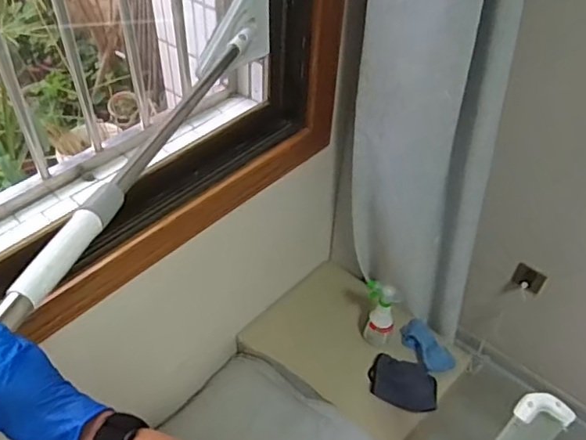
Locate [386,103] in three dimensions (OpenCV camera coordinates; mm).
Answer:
(192, -238, 1136)

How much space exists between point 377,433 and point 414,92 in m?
0.98

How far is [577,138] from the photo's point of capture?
1.39 m

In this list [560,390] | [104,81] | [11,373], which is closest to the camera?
[11,373]

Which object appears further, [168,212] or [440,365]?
[440,365]

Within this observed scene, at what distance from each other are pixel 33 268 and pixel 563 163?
1.35m

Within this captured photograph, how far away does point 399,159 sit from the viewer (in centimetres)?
122.5

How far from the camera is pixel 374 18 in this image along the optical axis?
1.03 meters

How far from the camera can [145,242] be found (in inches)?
40.49

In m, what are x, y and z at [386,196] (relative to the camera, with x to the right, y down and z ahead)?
(0.222, -0.057, 1.326)

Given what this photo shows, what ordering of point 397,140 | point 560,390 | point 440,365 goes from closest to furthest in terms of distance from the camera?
point 397,140
point 440,365
point 560,390

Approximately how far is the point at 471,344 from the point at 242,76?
1.18 metres

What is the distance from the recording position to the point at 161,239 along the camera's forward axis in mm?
1044

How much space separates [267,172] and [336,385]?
736 mm

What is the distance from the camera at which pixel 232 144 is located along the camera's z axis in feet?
3.81

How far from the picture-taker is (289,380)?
1.38 m

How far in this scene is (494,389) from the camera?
181.0cm

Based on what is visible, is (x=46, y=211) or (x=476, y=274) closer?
(x=46, y=211)

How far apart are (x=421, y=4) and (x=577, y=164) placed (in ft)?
2.35

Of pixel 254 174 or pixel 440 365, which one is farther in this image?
pixel 440 365

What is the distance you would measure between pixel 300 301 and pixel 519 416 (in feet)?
3.02

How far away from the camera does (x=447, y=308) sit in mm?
1487

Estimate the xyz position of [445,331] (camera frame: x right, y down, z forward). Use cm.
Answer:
(41.7, 30.6, 152.7)
